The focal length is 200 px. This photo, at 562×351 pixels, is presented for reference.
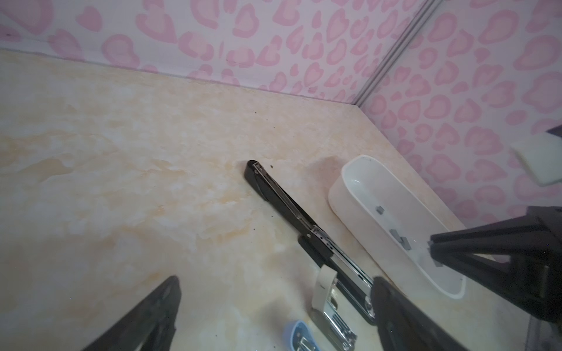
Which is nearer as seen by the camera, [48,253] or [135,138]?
[48,253]

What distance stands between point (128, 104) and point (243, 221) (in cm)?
26.5

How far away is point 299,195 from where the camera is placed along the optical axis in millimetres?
361

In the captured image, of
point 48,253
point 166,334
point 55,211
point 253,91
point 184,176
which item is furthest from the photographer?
point 253,91

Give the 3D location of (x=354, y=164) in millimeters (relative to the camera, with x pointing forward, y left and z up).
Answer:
(399, -165, 20)

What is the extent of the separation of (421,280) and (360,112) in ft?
2.033

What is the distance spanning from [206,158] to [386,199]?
385 mm

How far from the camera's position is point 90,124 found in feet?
0.912

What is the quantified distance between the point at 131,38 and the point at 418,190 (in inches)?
30.47

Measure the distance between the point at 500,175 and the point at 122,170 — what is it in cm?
87.5

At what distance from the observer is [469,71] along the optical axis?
57.0 cm

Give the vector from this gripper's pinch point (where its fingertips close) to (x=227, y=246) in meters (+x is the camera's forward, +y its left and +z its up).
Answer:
(0.161, 0.058, -0.036)

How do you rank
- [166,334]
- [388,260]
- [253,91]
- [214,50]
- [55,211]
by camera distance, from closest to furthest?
[166,334]
[55,211]
[388,260]
[214,50]
[253,91]

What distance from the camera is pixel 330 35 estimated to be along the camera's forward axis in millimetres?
555

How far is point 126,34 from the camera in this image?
365 mm

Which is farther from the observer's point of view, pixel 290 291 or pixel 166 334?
pixel 290 291

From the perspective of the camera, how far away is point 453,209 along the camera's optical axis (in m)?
0.631

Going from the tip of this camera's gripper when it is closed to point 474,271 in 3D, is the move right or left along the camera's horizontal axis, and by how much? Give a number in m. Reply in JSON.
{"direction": "right", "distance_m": 0.190}

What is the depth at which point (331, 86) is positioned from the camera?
705mm

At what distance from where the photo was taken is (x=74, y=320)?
16.6 cm

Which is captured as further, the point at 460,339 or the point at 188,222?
the point at 460,339

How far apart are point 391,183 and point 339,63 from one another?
1.388 ft

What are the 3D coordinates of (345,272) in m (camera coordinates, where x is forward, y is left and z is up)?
(0.278, -0.102, -0.129)

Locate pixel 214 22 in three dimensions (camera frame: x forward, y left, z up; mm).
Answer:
(413, 123, 299)

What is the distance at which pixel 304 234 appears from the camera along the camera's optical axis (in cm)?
29.5

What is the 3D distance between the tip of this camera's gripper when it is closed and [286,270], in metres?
0.188

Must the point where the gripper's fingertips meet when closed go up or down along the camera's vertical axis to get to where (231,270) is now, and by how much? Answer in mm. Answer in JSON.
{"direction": "down", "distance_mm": 58}
